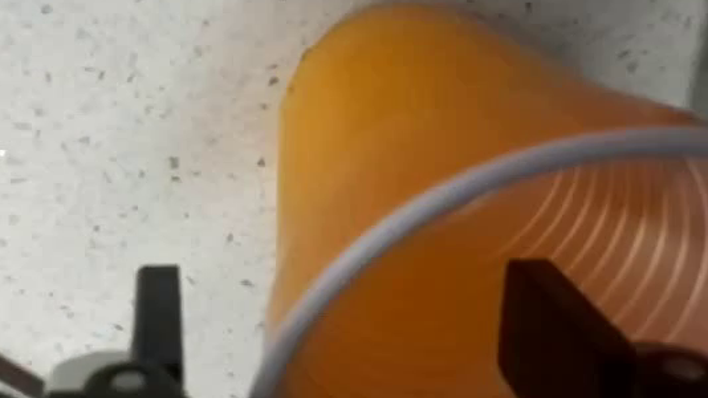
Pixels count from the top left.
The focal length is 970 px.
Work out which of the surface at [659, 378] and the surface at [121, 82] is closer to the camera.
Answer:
the surface at [659, 378]
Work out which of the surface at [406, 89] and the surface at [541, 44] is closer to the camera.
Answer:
the surface at [406, 89]
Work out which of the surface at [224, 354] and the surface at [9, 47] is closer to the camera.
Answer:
the surface at [9, 47]
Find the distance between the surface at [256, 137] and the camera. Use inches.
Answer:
roughly 9.2 inches
